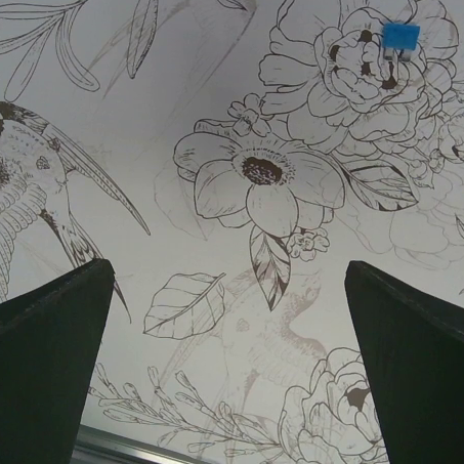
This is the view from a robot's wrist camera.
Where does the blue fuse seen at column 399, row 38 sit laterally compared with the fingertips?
9.8 cm to the right

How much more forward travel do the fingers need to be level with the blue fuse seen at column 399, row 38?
13.3 cm

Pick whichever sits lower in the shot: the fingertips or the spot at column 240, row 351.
the spot at column 240, row 351

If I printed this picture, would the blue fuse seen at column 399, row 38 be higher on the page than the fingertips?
yes

